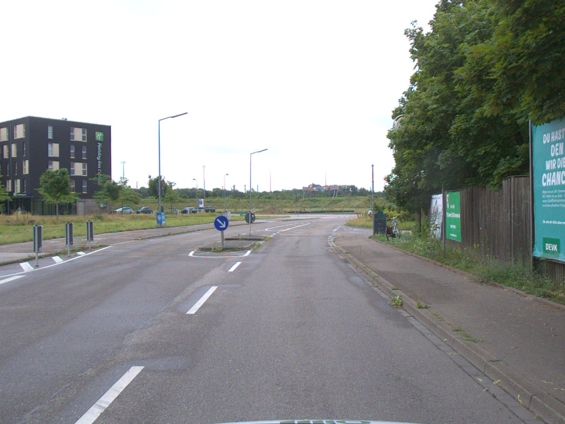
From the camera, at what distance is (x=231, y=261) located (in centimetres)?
1791

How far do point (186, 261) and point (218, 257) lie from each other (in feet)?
5.49

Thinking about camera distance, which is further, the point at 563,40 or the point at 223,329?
the point at 223,329

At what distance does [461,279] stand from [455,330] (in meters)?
5.06

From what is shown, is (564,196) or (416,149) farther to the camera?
(416,149)

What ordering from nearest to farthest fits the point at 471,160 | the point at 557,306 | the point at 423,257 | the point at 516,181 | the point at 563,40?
the point at 563,40 → the point at 557,306 → the point at 516,181 → the point at 471,160 → the point at 423,257

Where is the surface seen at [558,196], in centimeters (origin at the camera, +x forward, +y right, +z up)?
(981, 480, 25)

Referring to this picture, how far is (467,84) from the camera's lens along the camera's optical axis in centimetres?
669

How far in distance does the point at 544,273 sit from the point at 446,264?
3.84 m

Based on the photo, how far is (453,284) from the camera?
10952 millimetres

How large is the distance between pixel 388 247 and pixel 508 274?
11.0 m

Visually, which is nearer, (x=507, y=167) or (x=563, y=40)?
(x=563, y=40)

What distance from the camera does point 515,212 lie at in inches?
471

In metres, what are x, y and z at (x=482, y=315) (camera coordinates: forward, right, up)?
(7.76, 2.74, -1.35)

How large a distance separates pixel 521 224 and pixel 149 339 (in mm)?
8210

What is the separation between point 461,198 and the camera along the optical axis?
17413 mm

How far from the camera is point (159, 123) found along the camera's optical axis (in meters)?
46.1

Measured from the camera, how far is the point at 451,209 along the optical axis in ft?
62.7

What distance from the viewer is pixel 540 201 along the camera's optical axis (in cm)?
1047

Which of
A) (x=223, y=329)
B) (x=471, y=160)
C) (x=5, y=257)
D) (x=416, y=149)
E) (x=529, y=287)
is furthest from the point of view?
(x=5, y=257)

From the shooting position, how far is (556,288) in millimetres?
9415

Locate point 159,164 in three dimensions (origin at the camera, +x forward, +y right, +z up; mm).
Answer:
(46095, -9869, 3672)

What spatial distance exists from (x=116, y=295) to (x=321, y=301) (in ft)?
12.4
